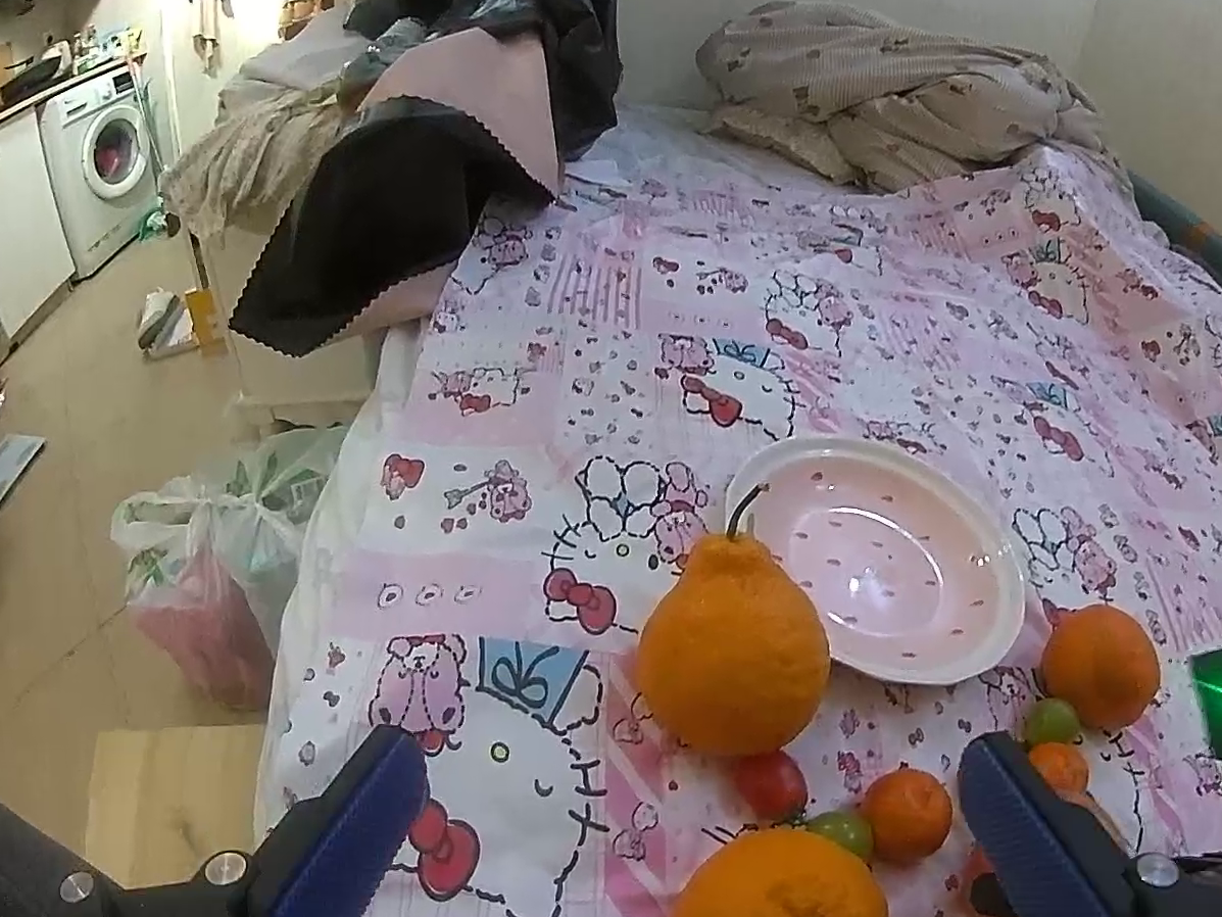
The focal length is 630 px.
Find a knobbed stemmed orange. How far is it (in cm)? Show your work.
Pixel: (731, 649)
Edge pixels: (690, 554), (768, 751)
Size in the image = √((768 - 690)² + (751 - 554)²) = 212 px
Actual size ≈ 9.1 cm
Depth = focal length × actual size / size in the image = 630 × 9.1 / 212 = 27.0 cm
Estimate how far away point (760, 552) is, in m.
0.272
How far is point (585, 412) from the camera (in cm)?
42.8
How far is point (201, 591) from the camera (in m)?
0.555
